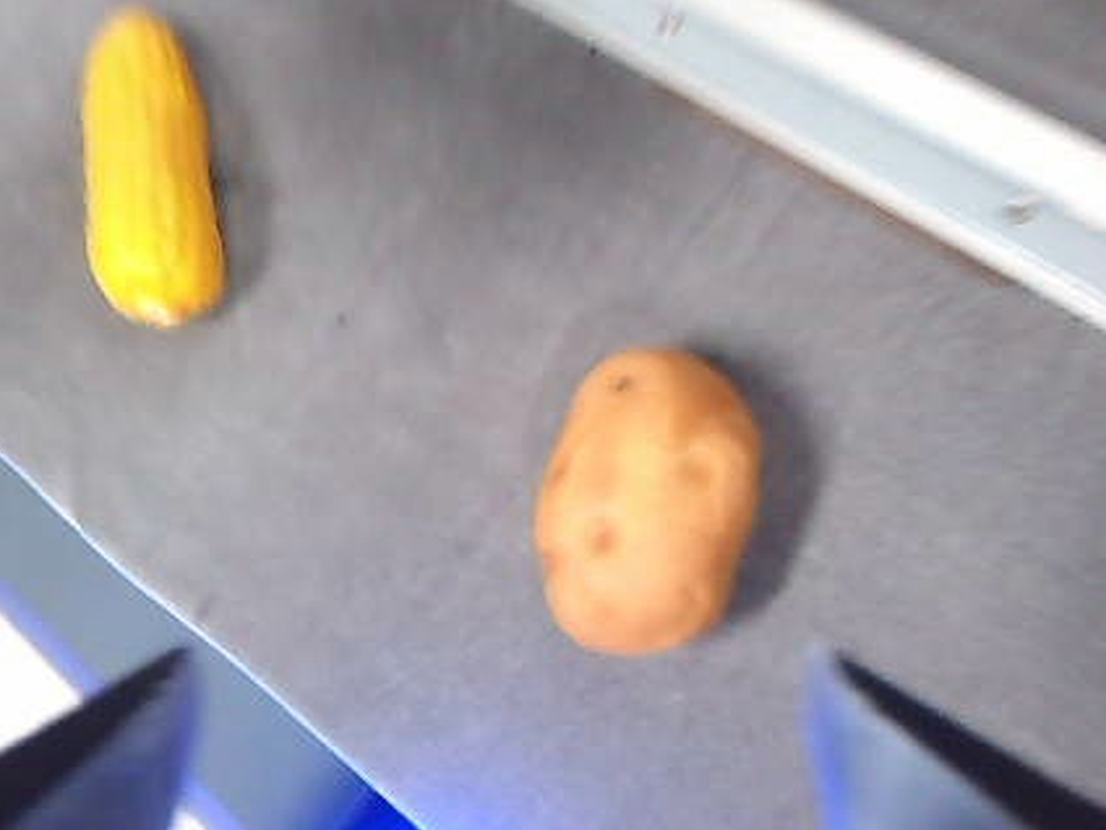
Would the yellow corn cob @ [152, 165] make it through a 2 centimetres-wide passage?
no
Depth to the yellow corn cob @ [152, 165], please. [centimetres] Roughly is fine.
44 centimetres
